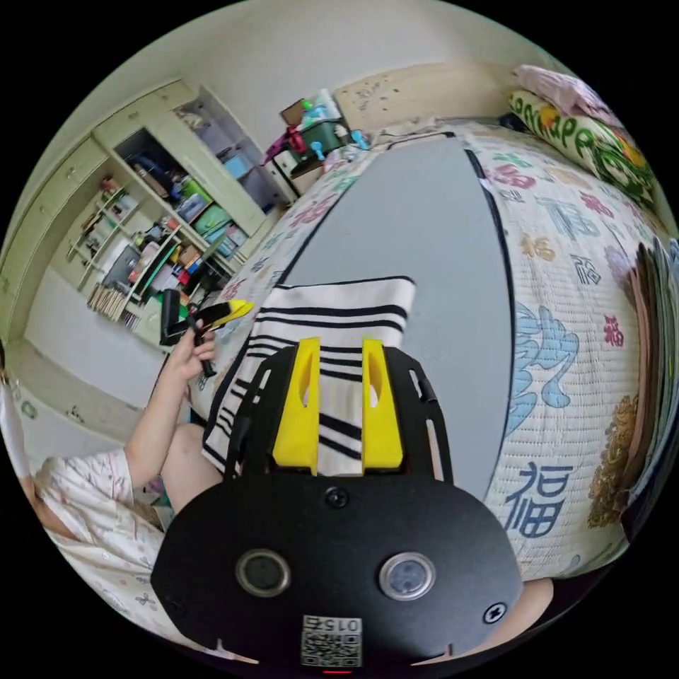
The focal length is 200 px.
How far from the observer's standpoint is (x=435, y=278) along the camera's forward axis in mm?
280

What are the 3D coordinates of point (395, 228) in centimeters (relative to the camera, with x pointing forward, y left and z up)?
(38.8, -13.0, 25.1)

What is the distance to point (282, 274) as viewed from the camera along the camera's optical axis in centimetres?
53.5

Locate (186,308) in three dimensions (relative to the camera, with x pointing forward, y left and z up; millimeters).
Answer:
(2080, 1877, 446)

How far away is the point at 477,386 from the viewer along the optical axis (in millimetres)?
186

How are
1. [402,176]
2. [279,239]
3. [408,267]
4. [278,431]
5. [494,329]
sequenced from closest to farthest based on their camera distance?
[278,431], [494,329], [408,267], [402,176], [279,239]

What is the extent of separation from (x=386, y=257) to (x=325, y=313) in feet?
0.528

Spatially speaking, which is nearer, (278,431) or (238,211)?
(278,431)

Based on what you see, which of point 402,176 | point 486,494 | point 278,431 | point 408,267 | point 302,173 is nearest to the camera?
point 278,431

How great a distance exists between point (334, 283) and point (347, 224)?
0.245m

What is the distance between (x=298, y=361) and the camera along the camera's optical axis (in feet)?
0.327

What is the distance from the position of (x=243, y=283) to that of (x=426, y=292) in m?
0.672

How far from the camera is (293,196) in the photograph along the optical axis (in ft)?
6.398

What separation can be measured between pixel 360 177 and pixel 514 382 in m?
0.941

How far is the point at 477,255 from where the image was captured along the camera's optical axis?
0.856ft

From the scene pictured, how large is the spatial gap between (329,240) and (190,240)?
226.6 centimetres

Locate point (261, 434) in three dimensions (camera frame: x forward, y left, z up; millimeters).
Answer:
(67, 28, -33)

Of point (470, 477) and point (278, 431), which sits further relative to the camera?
point (470, 477)

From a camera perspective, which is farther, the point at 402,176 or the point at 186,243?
the point at 186,243

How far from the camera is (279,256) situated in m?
0.648

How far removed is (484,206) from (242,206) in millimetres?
2766

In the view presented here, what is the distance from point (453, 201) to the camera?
1.136ft

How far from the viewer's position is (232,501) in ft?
0.134
